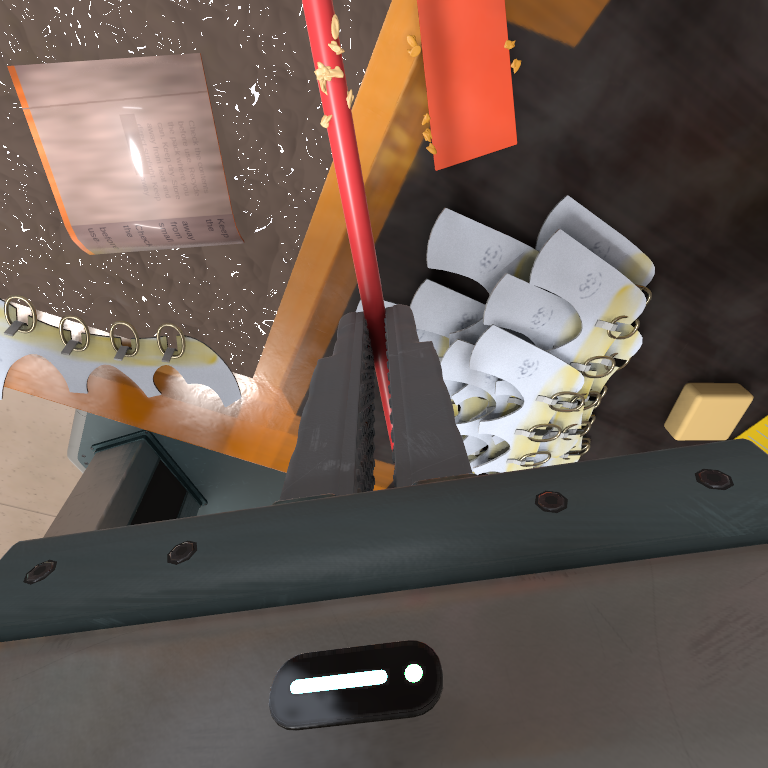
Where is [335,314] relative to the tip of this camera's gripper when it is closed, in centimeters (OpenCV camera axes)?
(-3.3, -2.8, 13.2)

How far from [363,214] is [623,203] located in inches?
8.50

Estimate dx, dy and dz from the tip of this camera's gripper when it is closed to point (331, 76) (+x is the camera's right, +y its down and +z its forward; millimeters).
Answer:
(-15, -79, -53)

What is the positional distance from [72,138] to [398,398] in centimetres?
26.0

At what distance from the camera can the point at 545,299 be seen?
323mm

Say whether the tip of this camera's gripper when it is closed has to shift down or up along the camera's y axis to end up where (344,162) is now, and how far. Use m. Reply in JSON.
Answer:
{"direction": "up", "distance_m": 0.057}

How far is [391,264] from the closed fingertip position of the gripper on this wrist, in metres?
0.128

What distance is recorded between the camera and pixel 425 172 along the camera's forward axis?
0.287 metres

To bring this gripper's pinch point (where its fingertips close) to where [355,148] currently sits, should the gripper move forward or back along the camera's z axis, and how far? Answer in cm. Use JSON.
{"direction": "back", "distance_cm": 4.0}

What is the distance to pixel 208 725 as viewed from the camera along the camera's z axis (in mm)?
50

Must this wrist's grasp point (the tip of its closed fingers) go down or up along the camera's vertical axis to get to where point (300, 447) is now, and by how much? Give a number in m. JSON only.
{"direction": "down", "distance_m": 0.038}

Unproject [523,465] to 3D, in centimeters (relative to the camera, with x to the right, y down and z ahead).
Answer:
(12.2, 7.1, 40.9)

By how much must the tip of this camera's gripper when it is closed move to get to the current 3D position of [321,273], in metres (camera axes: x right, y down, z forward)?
(-0.041, -0.054, 0.113)

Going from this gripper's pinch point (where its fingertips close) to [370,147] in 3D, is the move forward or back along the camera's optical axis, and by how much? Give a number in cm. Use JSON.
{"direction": "forward", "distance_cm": 7.0}

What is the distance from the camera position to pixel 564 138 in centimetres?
28.0

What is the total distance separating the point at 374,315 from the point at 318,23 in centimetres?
9.9

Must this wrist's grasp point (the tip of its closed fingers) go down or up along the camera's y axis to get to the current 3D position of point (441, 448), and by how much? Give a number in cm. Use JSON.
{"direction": "down", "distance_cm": 3.7}

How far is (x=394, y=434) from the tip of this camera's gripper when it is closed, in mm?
99

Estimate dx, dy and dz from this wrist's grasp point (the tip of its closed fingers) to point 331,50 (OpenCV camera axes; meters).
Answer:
(-0.015, -0.086, -0.055)

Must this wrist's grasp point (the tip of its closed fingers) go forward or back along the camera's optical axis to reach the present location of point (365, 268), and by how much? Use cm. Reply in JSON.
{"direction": "back", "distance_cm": 2.3}
